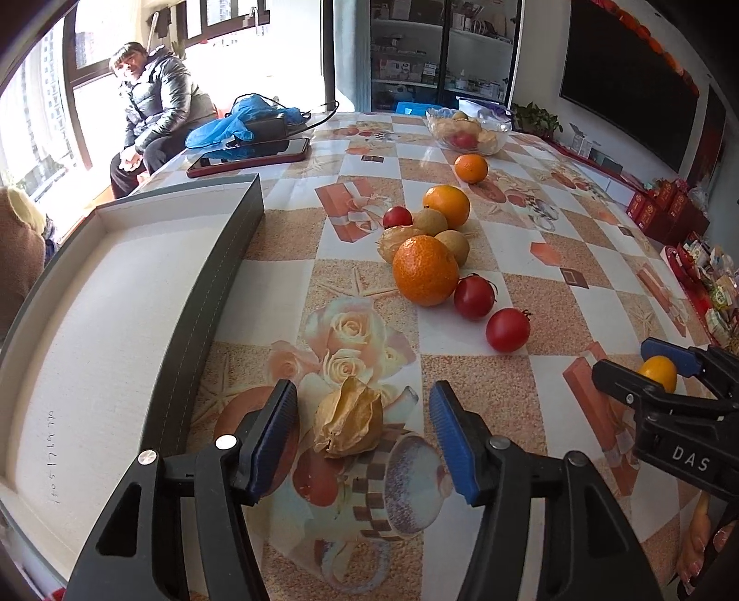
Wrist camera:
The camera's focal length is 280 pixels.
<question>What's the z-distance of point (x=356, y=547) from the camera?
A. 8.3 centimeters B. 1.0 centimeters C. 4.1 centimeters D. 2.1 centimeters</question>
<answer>A. 8.3 centimeters</answer>
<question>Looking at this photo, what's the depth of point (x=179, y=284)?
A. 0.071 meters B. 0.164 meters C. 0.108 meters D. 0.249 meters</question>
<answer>B. 0.164 meters</answer>
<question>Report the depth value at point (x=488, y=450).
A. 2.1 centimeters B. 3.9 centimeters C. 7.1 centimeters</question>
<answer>C. 7.1 centimeters</answer>
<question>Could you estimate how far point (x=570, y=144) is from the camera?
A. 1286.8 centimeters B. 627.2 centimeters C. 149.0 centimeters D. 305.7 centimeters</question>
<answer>C. 149.0 centimeters</answer>
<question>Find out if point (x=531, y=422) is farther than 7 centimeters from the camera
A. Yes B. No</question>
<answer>A. Yes</answer>
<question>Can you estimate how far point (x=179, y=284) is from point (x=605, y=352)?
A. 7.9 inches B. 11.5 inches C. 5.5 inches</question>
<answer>B. 11.5 inches</answer>
